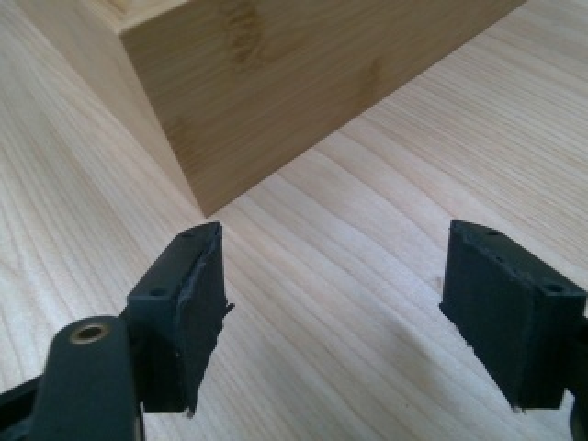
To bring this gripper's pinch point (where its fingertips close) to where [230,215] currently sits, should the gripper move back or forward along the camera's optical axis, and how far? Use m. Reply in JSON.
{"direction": "forward", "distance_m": 0.035}

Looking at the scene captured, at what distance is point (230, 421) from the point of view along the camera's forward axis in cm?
11.0

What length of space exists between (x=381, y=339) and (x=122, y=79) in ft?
0.35

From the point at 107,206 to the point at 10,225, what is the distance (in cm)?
3.7

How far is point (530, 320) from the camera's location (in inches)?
2.61

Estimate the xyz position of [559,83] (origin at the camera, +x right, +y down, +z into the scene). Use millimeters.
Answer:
(117, -60, 173)

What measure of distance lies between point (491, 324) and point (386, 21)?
0.373 feet

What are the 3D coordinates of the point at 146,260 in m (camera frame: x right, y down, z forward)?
(-0.052, 0.014, 0.140)

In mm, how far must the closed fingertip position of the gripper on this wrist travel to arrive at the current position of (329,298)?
22

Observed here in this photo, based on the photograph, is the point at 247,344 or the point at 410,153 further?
the point at 410,153

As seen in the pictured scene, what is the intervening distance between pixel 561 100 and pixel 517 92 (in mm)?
18

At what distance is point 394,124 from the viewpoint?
0.17 metres

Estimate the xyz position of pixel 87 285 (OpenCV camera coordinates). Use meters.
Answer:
(-0.070, 0.022, 0.136)

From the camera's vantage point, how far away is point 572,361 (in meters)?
0.07

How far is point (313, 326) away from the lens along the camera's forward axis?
12.3 centimetres

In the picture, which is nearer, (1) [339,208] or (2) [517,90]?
(1) [339,208]

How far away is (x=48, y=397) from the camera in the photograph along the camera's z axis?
51mm

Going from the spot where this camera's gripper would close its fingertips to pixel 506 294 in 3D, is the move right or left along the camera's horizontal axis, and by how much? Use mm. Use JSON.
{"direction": "right", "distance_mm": 29}

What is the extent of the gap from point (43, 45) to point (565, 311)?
10.28 inches

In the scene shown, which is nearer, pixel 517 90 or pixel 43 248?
pixel 43 248

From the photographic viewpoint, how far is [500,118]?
0.538 ft

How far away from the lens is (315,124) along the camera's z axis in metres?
0.15

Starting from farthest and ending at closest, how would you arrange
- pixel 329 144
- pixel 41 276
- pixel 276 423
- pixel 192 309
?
pixel 329 144 → pixel 41 276 → pixel 276 423 → pixel 192 309

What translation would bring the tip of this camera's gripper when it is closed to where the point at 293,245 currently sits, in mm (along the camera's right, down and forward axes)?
(-11, 0, 27)

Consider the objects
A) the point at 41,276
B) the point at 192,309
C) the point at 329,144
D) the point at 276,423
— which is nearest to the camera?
the point at 192,309

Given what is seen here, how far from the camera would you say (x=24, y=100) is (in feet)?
0.63
